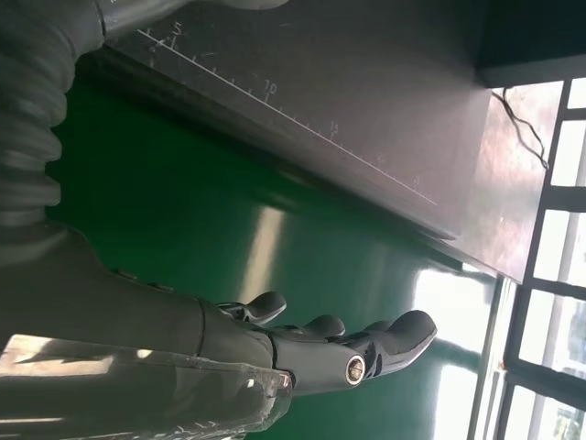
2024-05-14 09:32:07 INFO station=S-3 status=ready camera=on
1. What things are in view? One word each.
Hand, scale, cable, windows
2. Which is farther away in this picture, the surface at (447,148) or the point at pixel (354,82)?
the surface at (447,148)
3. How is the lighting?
Bright daylight from the right makes overexposed patches and glare on the shiny green surface.
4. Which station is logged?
Station S-3
5. What's the range from the camera to the surface at (461,119)?
~313 mm
6. does the camera sit more than 400 mm from the surface at (181,254)
(yes/no)
no
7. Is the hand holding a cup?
No, it's not
8. Estimate the distance between the camera and the surface at (120,212).
~203 mm
